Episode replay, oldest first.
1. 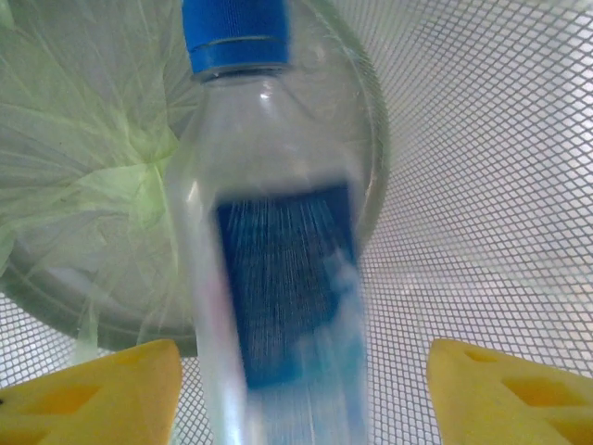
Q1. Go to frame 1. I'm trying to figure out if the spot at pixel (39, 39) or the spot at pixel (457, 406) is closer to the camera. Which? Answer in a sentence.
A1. Looking at the spot at pixel (39, 39) and the spot at pixel (457, 406), what sits nearer the lens is the spot at pixel (457, 406).

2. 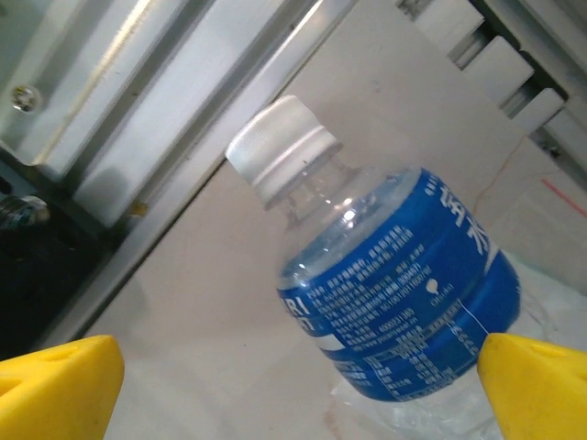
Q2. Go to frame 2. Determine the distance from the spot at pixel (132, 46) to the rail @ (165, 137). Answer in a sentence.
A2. The distance separating the spot at pixel (132, 46) and the rail @ (165, 137) is roughly 3.8 cm.

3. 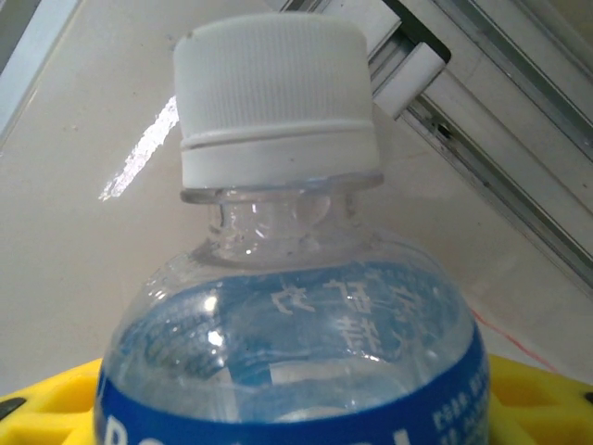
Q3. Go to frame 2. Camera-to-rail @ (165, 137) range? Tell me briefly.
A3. The rail @ (165, 137) sits 15.2 cm from the camera.

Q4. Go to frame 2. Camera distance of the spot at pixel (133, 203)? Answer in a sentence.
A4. By my estimate, the spot at pixel (133, 203) is 16.2 cm from the camera.

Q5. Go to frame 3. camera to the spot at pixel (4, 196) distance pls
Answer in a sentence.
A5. The spot at pixel (4, 196) lies at roughly 12.2 cm from the camera.

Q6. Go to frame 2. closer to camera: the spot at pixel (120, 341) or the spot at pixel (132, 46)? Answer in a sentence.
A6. For the spot at pixel (120, 341) versus the spot at pixel (132, 46), closer to the camera is the spot at pixel (132, 46).

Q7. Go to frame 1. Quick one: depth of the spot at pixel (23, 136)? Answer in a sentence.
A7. From where the picture was taken, the spot at pixel (23, 136) is about 16.5 cm away.

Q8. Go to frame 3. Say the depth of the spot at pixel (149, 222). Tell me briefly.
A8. The spot at pixel (149, 222) sits 11.8 cm from the camera.

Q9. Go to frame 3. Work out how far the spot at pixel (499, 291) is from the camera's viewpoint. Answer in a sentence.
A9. The estimated depth of the spot at pixel (499, 291) from the camera is 10.9 cm.

